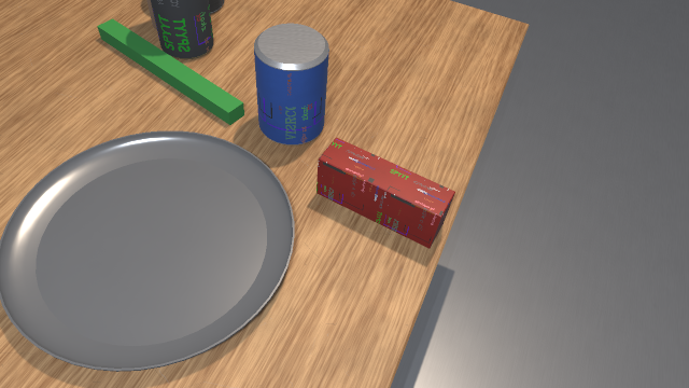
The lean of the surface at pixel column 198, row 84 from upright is 89 degrees.
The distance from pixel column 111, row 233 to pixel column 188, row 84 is 201 millimeters.
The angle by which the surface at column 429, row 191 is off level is 0 degrees.
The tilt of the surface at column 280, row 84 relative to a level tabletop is 90 degrees.
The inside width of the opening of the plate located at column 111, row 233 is 253 millimeters.
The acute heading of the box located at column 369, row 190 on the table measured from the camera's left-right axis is 29 degrees.
